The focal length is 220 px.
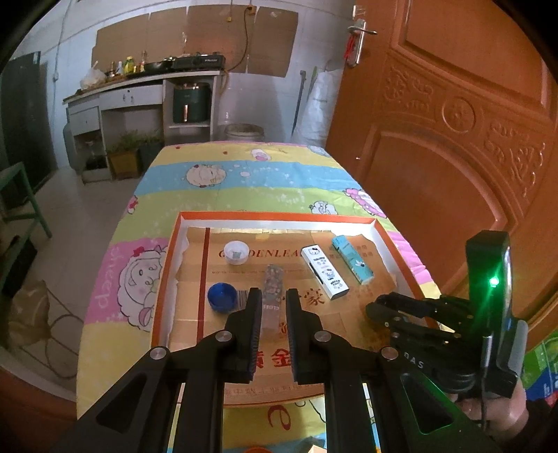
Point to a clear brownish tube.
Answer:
(272,286)

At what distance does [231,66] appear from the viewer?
127.3 cm

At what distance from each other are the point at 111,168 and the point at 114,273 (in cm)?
154.2

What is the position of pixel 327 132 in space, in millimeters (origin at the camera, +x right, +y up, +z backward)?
(318, 653, -1192)

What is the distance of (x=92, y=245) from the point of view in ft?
2.810

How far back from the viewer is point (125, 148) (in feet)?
3.896

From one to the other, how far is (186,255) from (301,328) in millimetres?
208

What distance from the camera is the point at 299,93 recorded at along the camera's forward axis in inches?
60.30

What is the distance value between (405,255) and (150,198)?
1.517 feet

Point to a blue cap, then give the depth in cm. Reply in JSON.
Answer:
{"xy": [222, 296], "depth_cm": 20.8}

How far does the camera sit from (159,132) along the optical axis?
130.4cm

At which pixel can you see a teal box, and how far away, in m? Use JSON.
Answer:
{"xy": [353, 259], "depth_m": 0.277}

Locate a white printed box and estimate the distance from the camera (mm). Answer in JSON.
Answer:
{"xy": [324, 267], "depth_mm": 258}

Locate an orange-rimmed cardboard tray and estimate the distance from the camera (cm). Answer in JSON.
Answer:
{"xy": [279, 216], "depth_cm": 29.7}

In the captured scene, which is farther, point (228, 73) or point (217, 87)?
point (228, 73)

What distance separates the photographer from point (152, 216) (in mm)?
304

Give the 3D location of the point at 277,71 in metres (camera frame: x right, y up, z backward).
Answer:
(0.016, 1.373, -1.384)

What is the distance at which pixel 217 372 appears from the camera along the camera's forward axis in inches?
2.45

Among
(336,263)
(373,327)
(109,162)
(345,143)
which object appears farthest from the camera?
(109,162)

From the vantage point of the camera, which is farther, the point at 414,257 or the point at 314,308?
the point at 414,257

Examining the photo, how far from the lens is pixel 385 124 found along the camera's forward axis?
0.500m

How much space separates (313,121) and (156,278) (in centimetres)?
127.7

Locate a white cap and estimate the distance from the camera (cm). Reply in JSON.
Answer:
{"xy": [236, 252], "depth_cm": 25.6}
